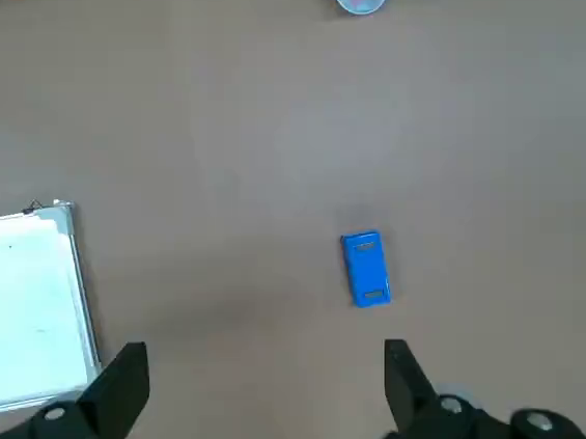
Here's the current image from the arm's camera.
(1) How far must the arm move sideways so the gripper is aligned with the blue eraser seen at (363, 247)? [mm] Digits only. Use signs: + is right.
Solution: 112
(2) Estimate how much forward motion is left before the fingertips draw even with the blue eraser seen at (363, 247). [mm] Digits only.
Solution: 429
